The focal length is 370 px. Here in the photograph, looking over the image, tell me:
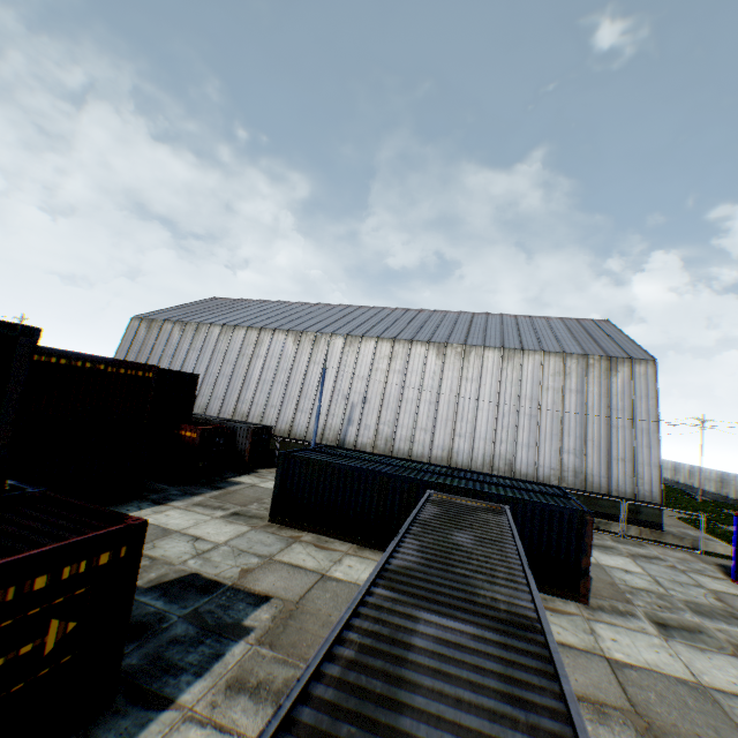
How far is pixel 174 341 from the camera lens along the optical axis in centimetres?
3700

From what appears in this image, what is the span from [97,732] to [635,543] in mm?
24588

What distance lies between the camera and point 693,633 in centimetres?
1137

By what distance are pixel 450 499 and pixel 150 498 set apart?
13.5m

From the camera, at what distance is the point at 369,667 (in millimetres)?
3795

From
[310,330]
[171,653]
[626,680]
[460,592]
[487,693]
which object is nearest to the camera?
[487,693]

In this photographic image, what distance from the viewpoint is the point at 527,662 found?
166 inches

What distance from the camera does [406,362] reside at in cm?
3006

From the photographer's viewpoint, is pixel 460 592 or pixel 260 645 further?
pixel 260 645

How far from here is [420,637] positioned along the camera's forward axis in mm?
4441

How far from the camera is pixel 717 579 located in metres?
16.6

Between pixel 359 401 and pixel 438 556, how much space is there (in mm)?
23023

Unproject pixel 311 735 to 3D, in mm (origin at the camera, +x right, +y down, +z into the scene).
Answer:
(-457, 2928, 2951)

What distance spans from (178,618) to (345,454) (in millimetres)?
10129

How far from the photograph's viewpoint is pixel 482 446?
26.5 metres

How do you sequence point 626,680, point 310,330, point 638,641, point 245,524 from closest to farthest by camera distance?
point 626,680 → point 638,641 → point 245,524 → point 310,330

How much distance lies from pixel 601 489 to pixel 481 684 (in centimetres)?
2477

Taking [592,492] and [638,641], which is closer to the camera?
[638,641]

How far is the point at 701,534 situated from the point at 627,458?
5.25m

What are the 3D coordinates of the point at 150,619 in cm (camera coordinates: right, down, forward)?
(-502, 576, 848)

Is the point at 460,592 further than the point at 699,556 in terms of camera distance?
No

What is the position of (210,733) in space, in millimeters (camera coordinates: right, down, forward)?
(-2543, 5853, 5918)

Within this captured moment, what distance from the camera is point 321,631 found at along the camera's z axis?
8.93 meters
